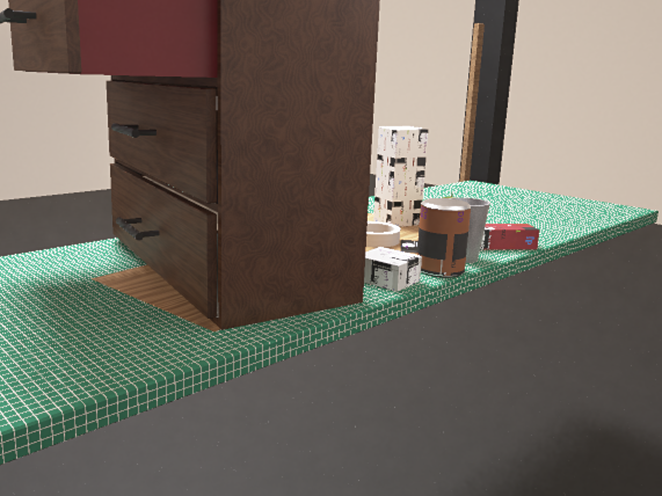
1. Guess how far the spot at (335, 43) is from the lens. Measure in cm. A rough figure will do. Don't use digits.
Seventy centimetres
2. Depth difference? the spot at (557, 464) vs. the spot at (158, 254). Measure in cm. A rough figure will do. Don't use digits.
Ninety-two centimetres
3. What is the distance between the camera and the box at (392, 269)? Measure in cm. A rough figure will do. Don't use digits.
Eighty-seven centimetres
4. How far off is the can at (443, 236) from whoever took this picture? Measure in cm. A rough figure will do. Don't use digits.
Ninety-two centimetres
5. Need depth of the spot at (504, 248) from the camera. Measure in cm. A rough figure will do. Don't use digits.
One hundred eleven centimetres
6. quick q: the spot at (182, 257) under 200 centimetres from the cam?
Yes
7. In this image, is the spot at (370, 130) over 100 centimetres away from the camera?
No
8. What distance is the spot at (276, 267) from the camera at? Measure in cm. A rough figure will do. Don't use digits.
Seventy-three centimetres
